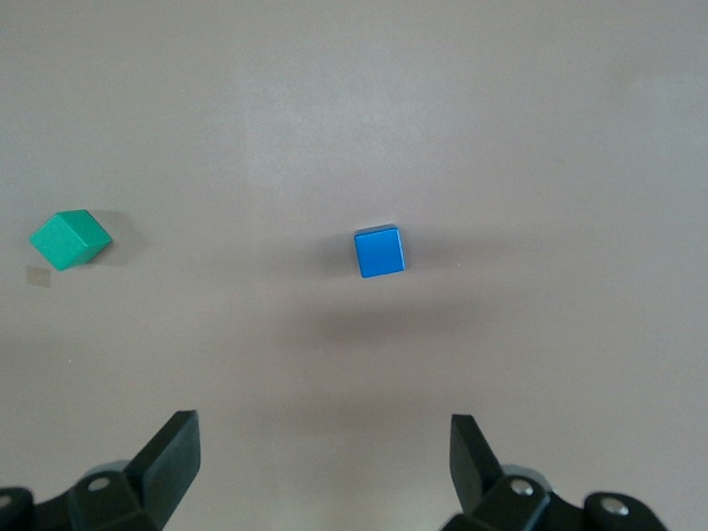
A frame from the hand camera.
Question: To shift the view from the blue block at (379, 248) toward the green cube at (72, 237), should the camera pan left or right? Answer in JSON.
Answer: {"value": "left"}

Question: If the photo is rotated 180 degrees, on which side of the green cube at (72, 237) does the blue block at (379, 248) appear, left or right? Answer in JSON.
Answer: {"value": "left"}

